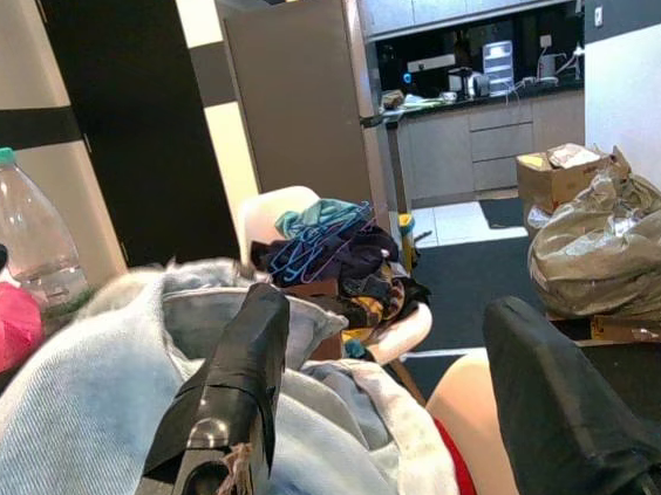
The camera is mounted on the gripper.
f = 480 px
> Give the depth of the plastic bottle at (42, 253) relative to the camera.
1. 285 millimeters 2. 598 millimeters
2. 598 millimeters
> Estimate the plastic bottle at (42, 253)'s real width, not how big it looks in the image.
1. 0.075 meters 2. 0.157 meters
1. 0.075 meters
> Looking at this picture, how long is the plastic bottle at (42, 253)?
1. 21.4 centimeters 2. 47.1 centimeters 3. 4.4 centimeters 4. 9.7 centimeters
1. 21.4 centimeters
